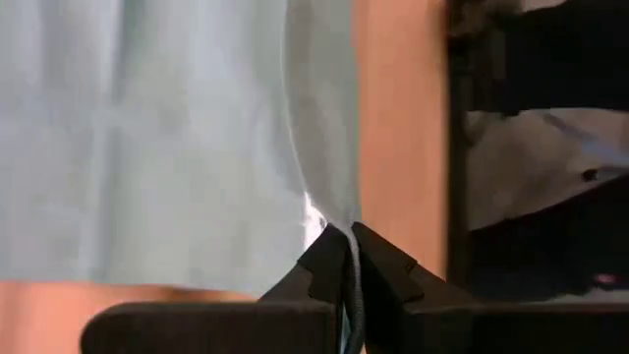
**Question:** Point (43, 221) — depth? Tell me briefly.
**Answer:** The photo places point (43, 221) at a depth of 194 mm.

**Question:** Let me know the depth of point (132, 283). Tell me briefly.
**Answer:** The camera's distance to point (132, 283) comes out to 204 mm.

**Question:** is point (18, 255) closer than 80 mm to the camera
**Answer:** No

